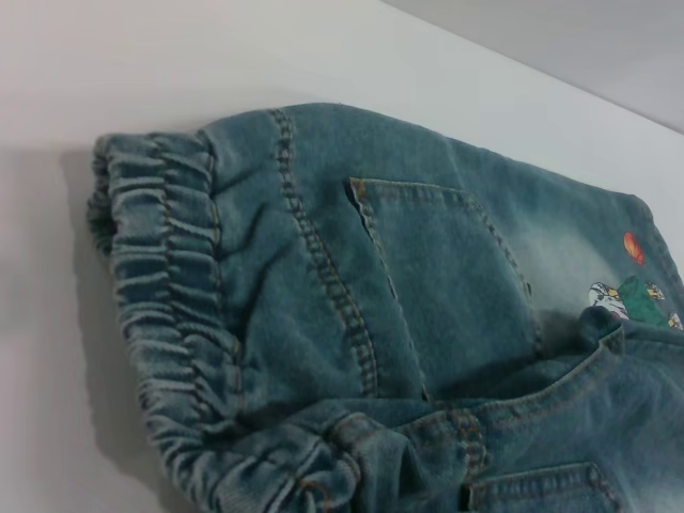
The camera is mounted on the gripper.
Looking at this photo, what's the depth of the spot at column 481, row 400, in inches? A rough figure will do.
The camera is 11 inches from the spot at column 481, row 400.

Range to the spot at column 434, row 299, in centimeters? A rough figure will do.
It's 32 centimeters away.

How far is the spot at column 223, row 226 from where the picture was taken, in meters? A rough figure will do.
Somewhere near 0.24 meters.

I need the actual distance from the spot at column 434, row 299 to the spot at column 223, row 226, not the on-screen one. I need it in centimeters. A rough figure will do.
My estimate is 13 centimeters.

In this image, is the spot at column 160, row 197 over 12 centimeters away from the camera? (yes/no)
Yes

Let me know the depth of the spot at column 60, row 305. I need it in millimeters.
It's about 219 millimeters away.

